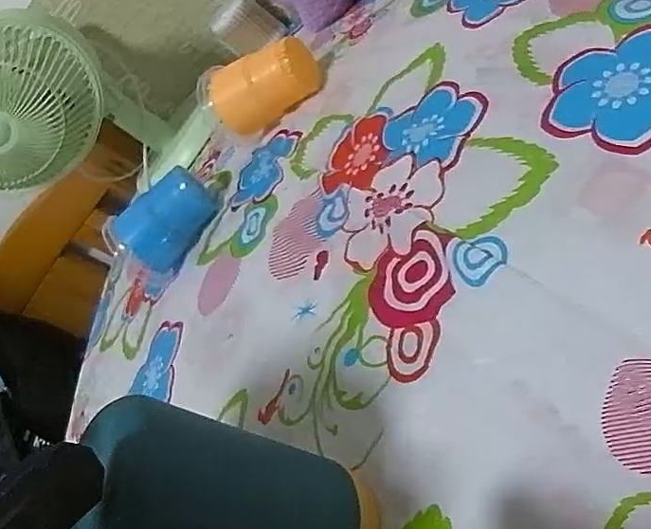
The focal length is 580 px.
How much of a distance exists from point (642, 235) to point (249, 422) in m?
0.217

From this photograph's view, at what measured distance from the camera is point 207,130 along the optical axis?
0.640m

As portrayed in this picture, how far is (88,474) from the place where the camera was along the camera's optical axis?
0.460 ft

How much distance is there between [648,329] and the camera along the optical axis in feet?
0.542

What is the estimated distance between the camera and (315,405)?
270 mm

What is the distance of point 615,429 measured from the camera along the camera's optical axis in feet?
0.513

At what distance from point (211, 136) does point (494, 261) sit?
0.474m

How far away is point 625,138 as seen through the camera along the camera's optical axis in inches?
8.37

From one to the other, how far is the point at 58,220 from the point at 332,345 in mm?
789

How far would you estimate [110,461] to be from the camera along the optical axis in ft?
0.513

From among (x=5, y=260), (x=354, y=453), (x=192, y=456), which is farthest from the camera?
(x=5, y=260)

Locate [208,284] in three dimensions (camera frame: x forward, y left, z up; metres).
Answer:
(0.431, 0.087, -0.012)

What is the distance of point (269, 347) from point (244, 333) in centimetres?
3.5

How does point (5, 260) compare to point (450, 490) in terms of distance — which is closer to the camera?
point (450, 490)

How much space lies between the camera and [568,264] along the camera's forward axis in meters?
0.202

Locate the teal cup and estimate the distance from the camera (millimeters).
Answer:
(217, 502), 169 millimeters

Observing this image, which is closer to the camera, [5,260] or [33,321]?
[5,260]

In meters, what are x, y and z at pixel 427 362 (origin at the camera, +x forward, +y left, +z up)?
(0.228, -0.041, -0.039)
